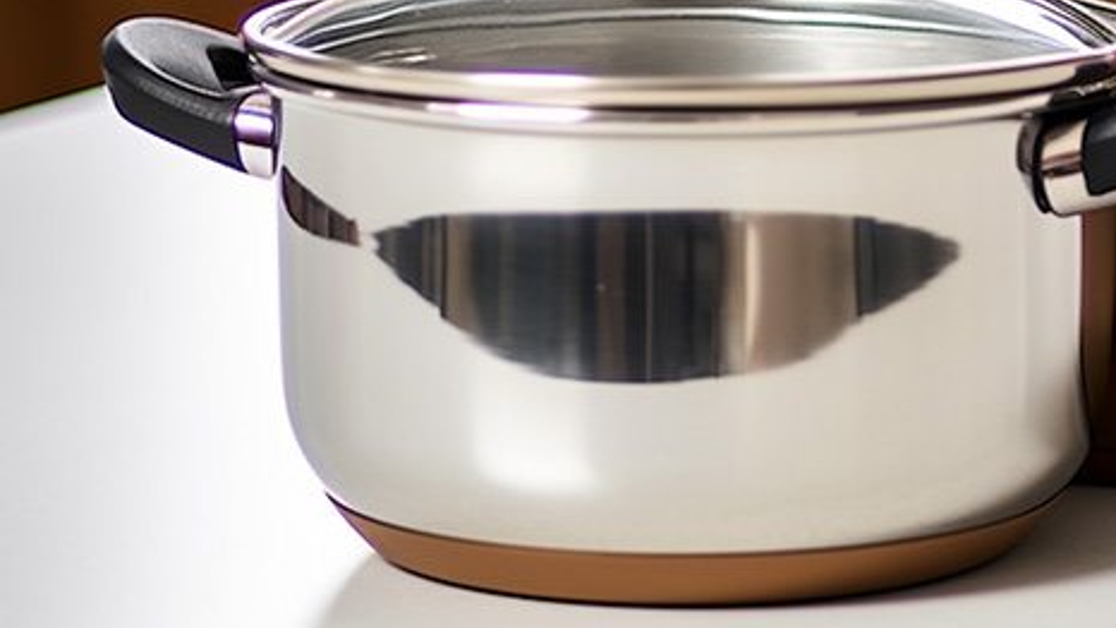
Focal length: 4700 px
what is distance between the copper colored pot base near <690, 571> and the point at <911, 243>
Approximately 9.1 cm.
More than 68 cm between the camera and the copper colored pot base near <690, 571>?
Yes
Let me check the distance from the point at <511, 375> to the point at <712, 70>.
Somewhere around 7.8 cm.
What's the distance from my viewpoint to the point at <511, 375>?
About 101.0 cm.
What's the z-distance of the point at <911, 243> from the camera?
101.4 cm or so.
